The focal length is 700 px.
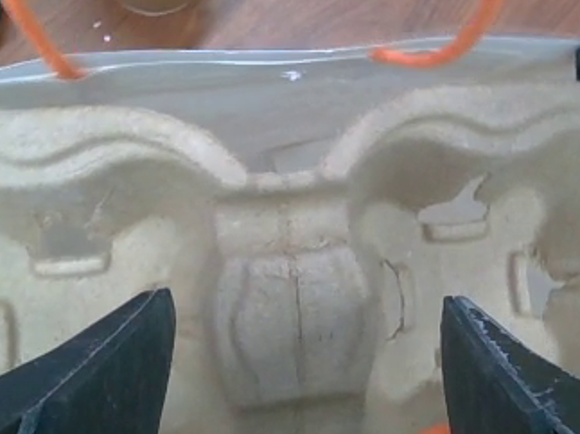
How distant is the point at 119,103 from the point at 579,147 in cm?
11.1

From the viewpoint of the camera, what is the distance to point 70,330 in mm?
184

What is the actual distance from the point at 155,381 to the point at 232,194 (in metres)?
0.046

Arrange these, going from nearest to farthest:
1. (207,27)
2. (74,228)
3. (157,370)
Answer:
(157,370) < (74,228) < (207,27)

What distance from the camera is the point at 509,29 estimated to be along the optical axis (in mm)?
466

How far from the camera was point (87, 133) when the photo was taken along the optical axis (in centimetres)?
16.3

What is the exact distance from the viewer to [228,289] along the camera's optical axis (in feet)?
0.526

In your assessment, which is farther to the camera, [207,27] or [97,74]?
[207,27]

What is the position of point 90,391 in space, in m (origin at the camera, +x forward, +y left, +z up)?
(0.100, 0.027, -0.024)

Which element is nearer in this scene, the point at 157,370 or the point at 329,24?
the point at 157,370

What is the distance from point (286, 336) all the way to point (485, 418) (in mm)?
66

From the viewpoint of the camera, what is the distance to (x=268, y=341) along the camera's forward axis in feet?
0.531

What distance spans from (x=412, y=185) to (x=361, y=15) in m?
0.297

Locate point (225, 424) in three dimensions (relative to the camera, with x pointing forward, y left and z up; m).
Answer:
(0.170, 0.015, -0.049)

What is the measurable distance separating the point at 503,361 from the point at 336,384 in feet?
0.233

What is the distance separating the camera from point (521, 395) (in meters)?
0.089

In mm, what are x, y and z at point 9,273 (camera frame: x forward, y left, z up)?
(183, 71, -14)

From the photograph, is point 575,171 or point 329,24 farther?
point 329,24

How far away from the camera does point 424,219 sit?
0.636 ft

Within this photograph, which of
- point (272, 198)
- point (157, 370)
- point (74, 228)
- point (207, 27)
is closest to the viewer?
point (157, 370)

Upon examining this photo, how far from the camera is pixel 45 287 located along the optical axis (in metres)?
0.186

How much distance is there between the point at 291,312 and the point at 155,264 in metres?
0.044

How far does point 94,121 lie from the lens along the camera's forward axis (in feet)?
0.533
